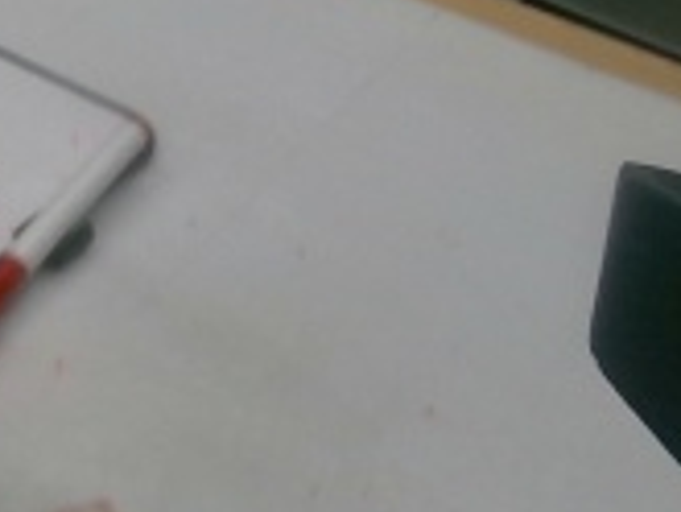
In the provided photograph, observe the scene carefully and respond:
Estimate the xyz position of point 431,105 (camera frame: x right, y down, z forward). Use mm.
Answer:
(37, -65, 388)

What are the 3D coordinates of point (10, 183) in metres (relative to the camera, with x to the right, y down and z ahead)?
(-0.105, -0.023, 0.272)

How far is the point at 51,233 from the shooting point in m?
0.259

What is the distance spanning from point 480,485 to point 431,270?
82mm

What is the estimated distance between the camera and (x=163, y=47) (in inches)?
14.52

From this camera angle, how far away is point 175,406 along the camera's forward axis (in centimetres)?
23.1

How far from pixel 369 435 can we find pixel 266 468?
31 mm

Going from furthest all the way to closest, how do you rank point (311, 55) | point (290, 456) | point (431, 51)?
point (431, 51)
point (311, 55)
point (290, 456)

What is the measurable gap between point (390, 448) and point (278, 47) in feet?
0.698

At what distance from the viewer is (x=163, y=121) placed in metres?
0.326

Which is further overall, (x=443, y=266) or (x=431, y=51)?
(x=431, y=51)

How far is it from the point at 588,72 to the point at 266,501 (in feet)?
1.008

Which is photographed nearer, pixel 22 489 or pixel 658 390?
pixel 658 390

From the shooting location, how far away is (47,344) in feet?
0.765

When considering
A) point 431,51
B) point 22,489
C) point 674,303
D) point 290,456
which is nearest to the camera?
point 674,303

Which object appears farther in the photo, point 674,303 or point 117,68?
point 117,68

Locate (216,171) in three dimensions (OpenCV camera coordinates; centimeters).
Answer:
(-4.4, -3.0, 31.1)

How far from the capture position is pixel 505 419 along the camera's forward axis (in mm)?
260

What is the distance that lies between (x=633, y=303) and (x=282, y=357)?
163mm

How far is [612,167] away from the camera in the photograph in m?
0.385

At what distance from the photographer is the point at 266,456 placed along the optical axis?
0.228 m

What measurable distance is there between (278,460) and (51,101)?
162 millimetres

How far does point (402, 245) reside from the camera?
0.308 m
